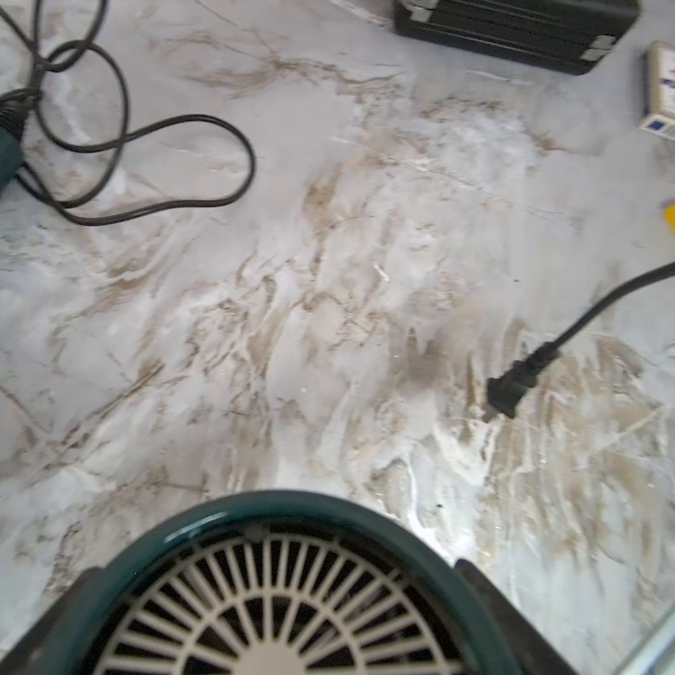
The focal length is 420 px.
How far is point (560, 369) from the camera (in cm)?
33.8
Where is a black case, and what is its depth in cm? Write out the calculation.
Location: (545, 13)
Edges: (394, 17), (637, 17)
Apparent span = 637 - 394 = 243 px
True span ~ 20.9 cm
Distance from the camera = focal length * true span / apparent span = 420 * 20.9 / 243 = 36.1 cm
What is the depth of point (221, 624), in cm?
6.9
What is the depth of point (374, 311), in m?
0.32
